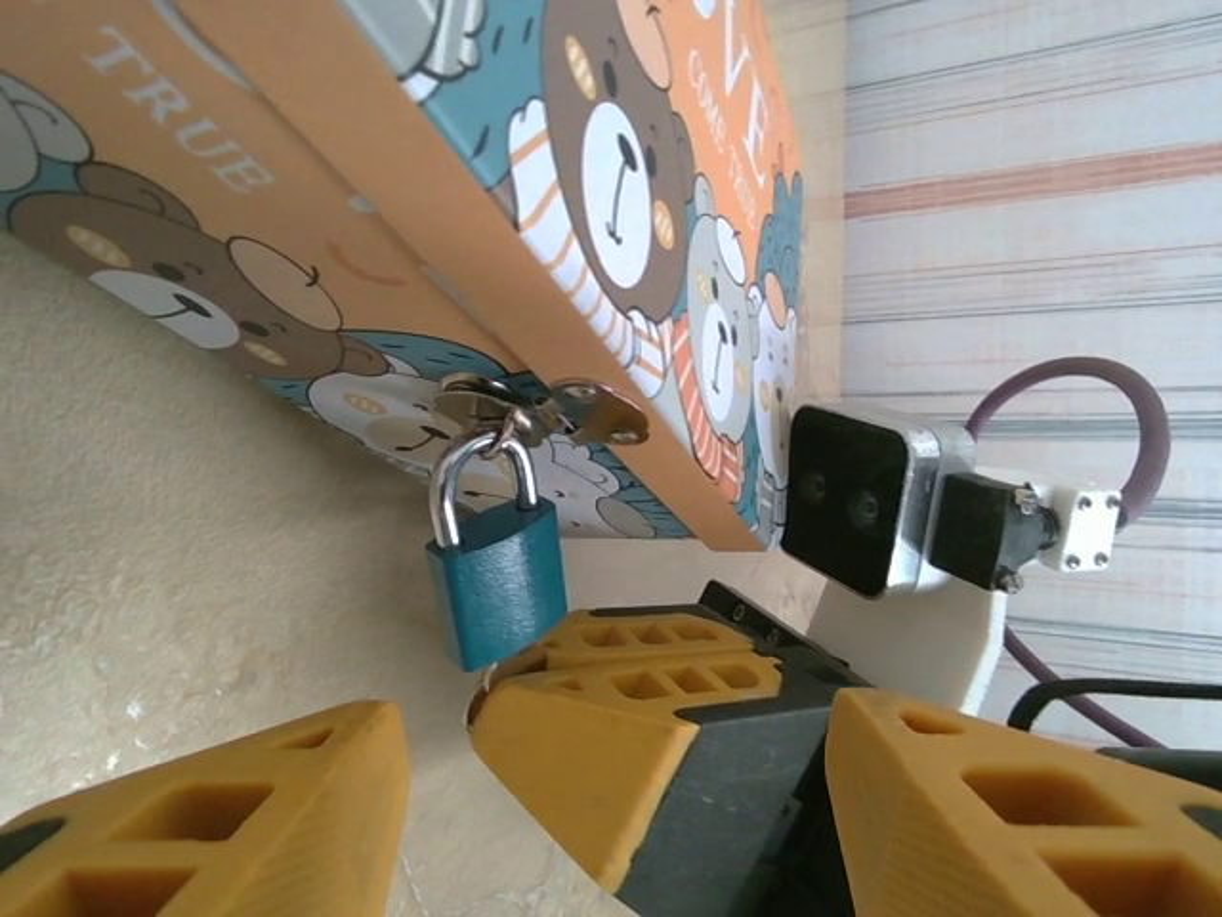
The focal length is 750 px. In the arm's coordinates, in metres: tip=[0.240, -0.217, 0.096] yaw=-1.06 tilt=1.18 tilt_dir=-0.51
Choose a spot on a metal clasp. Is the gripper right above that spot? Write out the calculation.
Metal clasp: at (556, 405)
Going straight down, the gripper lands at: (187, 657)
Gap right in the image ≈ 0.016 m
Gap up in the image ≈ 0.044 m
Image right, in the arm's axes = (cos(yaw), sin(yaw)) = (cos(-1.06), sin(-1.06)) = (0.489, -0.872)
Image up, in the arm's axes = (-sin(yaw), cos(yaw)) = (0.872, 0.489)
Move = gap right * image right + gap up * image up = 0.016 * (0.489, -0.872) + 0.044 * (0.872, 0.489) = (0.046, 0.008) m
Goal = tip + move = (0.240, -0.217) + (0.046, 0.008) = (0.286, -0.209) m
Length of the move = sqrt(0.046^2 + 0.008^2) = 0.047 m
Lined up (within 0.02 m)? 0.047 >= 0.02, so no
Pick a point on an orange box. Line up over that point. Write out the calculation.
Orange box: at (384, 213)
Going straight down, the gripper lands at: (187, 657)
Gap right in the image ≈ -0.026 m, after correcting for the viewing angle (in raw pixels, the point is right of the landing spot)
Gap up in the image ≈ 0.059 m
Image right, in the arm's axes = (cos(yaw), sin(yaw)) = (cos(-1.06), sin(-1.06)) = (0.489, -0.872)
Image up, in the arm's axes = (-sin(yaw), cos(yaw)) = (0.872, 0.489)
Move = gap right * image right + gap up * image up = -0.026 * (0.489, -0.872) + 0.059 * (0.872, 0.489) = (0.039, 0.052) m
Goal = tip + move = (0.240, -0.217) + (0.039, 0.052) = (0.279, -0.165) m
Length of the move = sqrt(0.039^2 + 0.052^2) = 0.065 m
Lined up before the move (within 0.02 m)? 0.065 >= 0.02, so no
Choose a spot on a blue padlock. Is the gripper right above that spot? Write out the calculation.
Blue padlock: at (499, 575)
Going straight down, the gripper lands at: (187, 657)
Gap right in the image ≈ 0.022 m
Gap up in the image ≈ 0.015 m
Image right, in the arm's axes = (cos(yaw), sin(yaw)) = (cos(-1.06), sin(-1.06)) = (0.489, -0.872)
Image up, in the arm's axes = (-sin(yaw), cos(yaw)) = (0.872, 0.489)
Move = gap right * image right + gap up * image up = 0.022 * (0.489, -0.872) + 0.015 * (0.872, 0.489) = (0.024, -0.012) m
Goal = tip + move = (0.240, -0.217) + (0.024, -0.012) = (0.264, -0.229) m
Length of the move = sqrt(0.024^2 + (-0.012)^2) = 0.027 m
Lined up (within 0.02 m)? 0.027 >= 0.02, so no
